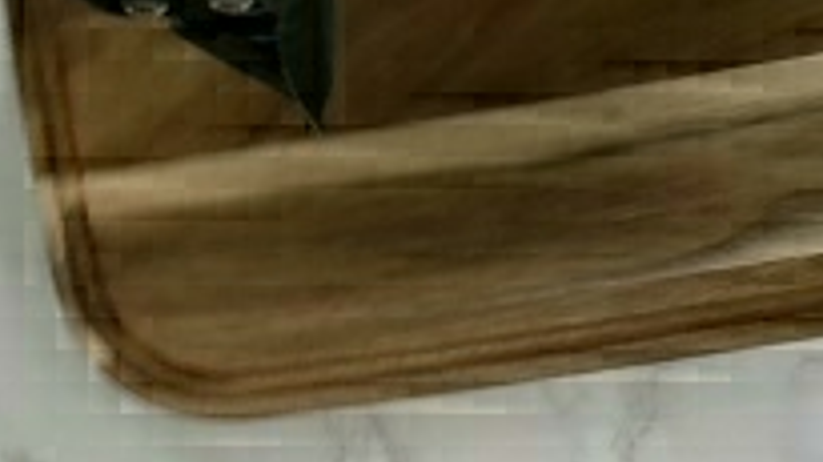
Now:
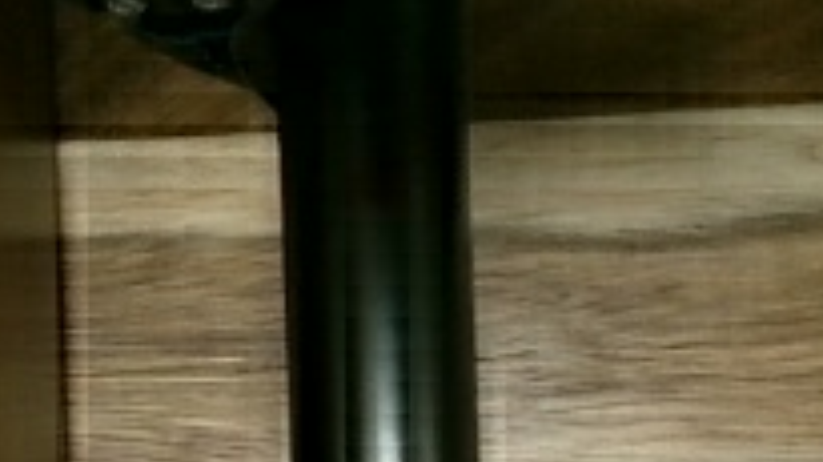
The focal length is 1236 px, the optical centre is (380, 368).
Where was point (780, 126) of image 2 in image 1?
[598, 101]
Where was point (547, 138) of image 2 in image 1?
[484, 120]
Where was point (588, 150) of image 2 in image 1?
[504, 124]
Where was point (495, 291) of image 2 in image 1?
[467, 197]
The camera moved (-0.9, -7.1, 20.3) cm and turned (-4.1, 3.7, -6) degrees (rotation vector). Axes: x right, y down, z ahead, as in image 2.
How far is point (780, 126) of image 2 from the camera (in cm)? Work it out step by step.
In image 1: (598, 101)
Lens distortion: small
Corrected for the turn = (598, 101) rotated by (4.1, -3.7, 6) degrees = (551, 31)
Disparity in x = 551 - 780 = -229 px
Pixels from centre = 551 - 380 = 171 px
Depth = (focal length * move right - pixels from centre * move ahead) / disparity = (1236 * (-0.9) - 171 * 20.3) / (-229) = (-1112.4 - 3471.3) / (-229) = -4583.7 / (-229) = 20.0 cm
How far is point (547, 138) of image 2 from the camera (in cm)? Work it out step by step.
In image 1: (484, 120)
Lens distortion: small
Corrected for the turn = (484, 120) rotated by (4.1, -3.7, 6) degrees = (435, 36)
Disparity in x = 435 - 547 = -112 px
Pixels from centre = 435 - 380 = 55 px
Depth = (focal length * move right - pixels from centre * move ahead) / disparity = (1236 * (-0.9) - 55 * 20.3) / (-112) = (-1112.4 - 1116.5) / (-112) = -2228.9 / (-112) = 19.9 cm
